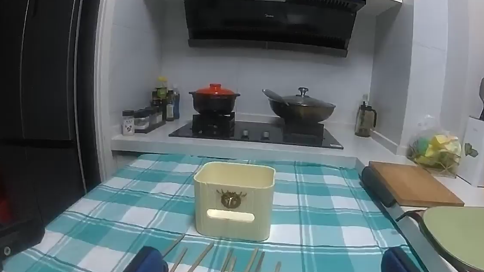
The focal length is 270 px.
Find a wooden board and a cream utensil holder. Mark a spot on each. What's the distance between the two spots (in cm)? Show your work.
Wooden board: at (410, 185), depth ≈ 68.9 cm
Cream utensil holder: at (233, 195), depth ≈ 50.4 cm
Gap in the image plane ≈ 47.4 cm
Depth gap = 68.9 - 50.4 = 18.5 cm
Distance = √(gap in the image plane² + depth gap²) = √(47.4² + 18.5²) = 50.9 cm
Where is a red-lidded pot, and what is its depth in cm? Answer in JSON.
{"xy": [214, 99], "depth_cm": 117.1}
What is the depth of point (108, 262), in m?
0.411
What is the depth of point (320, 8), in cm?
113.0
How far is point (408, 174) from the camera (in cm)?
78.3
